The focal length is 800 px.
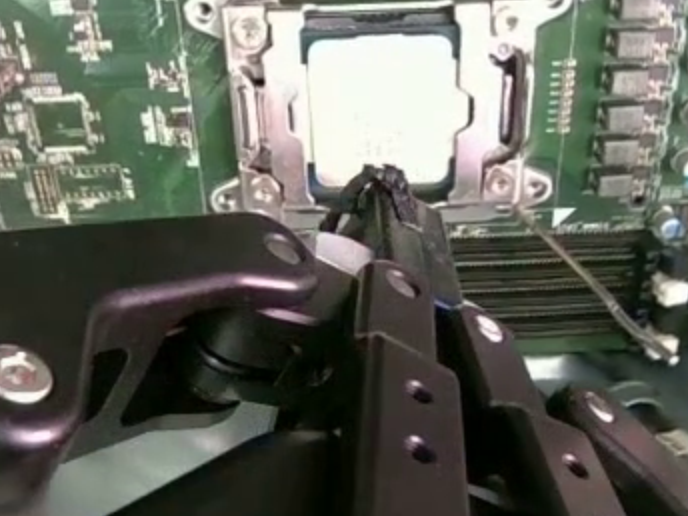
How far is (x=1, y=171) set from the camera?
9.47 inches

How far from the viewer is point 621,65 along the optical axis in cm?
22.4

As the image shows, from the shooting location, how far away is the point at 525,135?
0.228 m

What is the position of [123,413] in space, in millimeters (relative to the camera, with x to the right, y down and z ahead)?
(-29, 20, 103)

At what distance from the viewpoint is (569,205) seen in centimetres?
24.8

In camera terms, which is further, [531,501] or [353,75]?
[353,75]

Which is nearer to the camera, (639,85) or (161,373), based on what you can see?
(161,373)

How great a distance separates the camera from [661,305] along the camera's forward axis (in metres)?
0.251

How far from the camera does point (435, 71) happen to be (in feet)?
0.717

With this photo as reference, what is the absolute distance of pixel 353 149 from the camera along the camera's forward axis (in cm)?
22.9

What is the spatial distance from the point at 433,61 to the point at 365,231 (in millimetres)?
80

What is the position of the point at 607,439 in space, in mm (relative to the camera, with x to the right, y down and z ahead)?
(38, 26, 115)

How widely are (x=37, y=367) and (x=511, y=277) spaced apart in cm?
20.2

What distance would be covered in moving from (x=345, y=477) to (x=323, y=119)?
15.8 cm

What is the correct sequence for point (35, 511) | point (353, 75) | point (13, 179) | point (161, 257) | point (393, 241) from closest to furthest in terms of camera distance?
point (35, 511), point (161, 257), point (393, 241), point (353, 75), point (13, 179)

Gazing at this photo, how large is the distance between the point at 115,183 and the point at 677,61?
0.169 metres

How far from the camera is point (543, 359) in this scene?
0.277 meters

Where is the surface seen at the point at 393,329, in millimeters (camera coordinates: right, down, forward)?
(7, 10, 109)

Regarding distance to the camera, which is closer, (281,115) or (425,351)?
(425,351)

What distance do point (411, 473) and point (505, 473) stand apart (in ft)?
0.077

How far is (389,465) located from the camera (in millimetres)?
80

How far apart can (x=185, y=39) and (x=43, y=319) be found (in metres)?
0.157

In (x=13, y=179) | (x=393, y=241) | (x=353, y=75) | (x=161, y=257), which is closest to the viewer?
(x=161, y=257)
